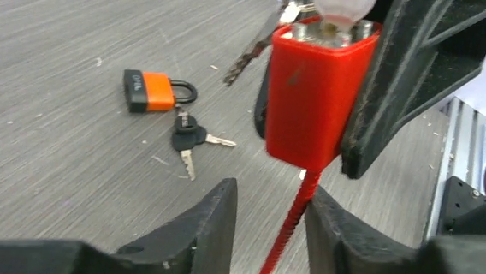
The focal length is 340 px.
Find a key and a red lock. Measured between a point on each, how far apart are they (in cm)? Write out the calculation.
Key: pixel (286, 14), depth ≈ 8.2 cm
Red lock: pixel (317, 79), depth ≈ 6.9 cm
Offset in the image plane ≈ 2.0 cm
Depth offset = 8.2 - 6.9 = 1.3 cm
Straight-line distance = √(offset in the image plane² + depth offset²) = √(2.0² + 1.3²) = 2.4 cm
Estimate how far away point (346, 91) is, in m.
0.073
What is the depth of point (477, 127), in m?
0.560
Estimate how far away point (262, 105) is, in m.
0.091
